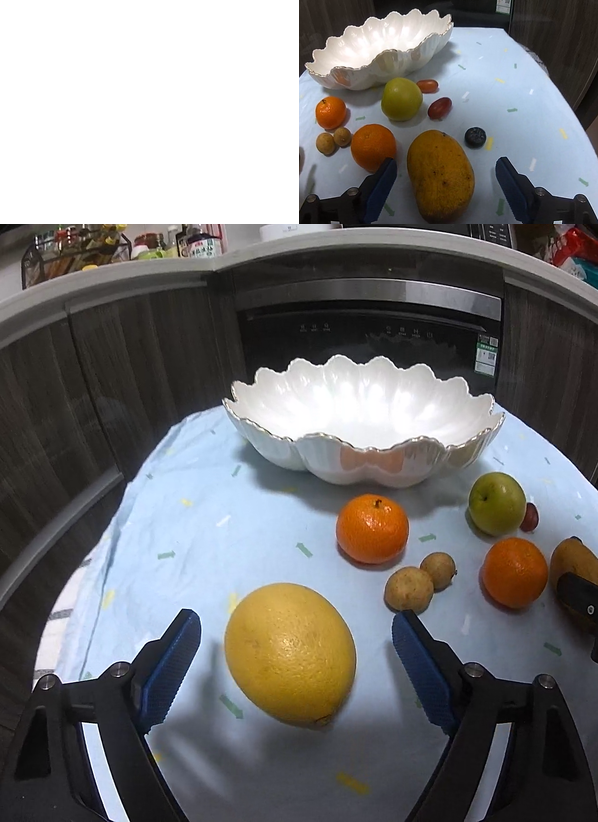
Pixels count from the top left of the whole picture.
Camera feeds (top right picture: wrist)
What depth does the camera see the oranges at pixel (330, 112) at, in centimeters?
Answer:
It's about 16.0cm away.
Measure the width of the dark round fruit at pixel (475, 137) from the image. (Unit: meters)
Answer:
Around 0.021m, I'd say.
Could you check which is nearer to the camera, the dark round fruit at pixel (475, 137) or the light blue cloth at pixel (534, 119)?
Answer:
The dark round fruit is the nearer one.
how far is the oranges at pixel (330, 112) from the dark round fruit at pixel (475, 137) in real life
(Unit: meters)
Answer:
Roughly 0.173m.
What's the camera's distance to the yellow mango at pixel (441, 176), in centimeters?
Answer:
The depth is 10.3cm.
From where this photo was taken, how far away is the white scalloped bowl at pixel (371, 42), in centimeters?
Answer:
Depth: 32.6cm.
